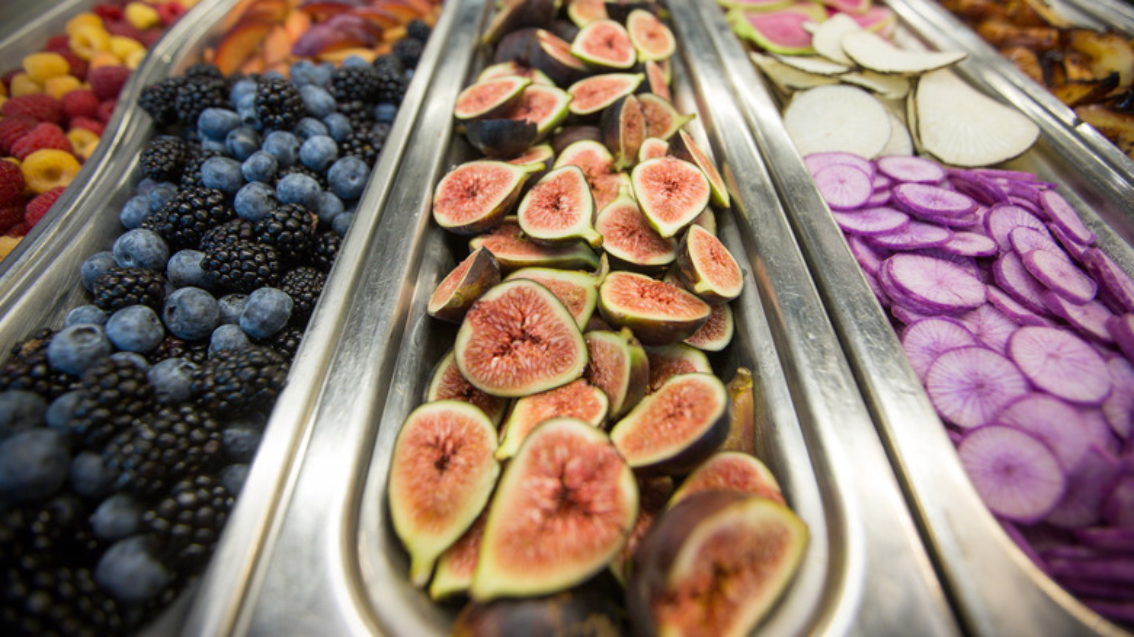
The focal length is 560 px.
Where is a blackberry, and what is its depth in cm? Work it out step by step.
Position in the image: (163, 448)
Endpoints: (114, 470), (218, 425)
Size in the image = √((218 − 114)² + (470 − 425)²) = 113 px
Actual size ≈ 2.8 cm
Depth = focal length × actual size ÷ size in the image = 560 × 2.8 ÷ 113 = 13.9 cm
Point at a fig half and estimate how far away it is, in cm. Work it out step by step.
Position in the image: (556, 512)
Endpoints: (483, 601), (606, 437)
Size in the image = √((606 − 483)² + (601 − 437)²) = 205 px
Actual size ≈ 4.7 cm
Depth = focal length × actual size ÷ size in the image = 560 × 4.7 ÷ 205 = 12.8 cm
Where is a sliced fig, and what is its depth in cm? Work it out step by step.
Position in the image: (439, 479)
Endpoints: (413, 583), (460, 402)
Size in the image = √((460 − 413)² + (583 − 402)²) = 187 px
Actual size ≈ 4.7 cm
Depth = focal length × actual size ÷ size in the image = 560 × 4.7 ÷ 187 = 14.1 cm
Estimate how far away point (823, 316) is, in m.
0.168
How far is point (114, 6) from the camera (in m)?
0.319
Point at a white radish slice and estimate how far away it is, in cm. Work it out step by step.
Position in the image: (967, 122)
Endpoints: (913, 96), (1027, 149)
Size in the image = √((1027 − 913)² + (149 − 96)²) = 126 px
Actual size ≈ 5.4 cm
Depth = focal length × actual size ÷ size in the image = 560 × 5.4 ÷ 126 = 24.0 cm
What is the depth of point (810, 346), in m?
0.162
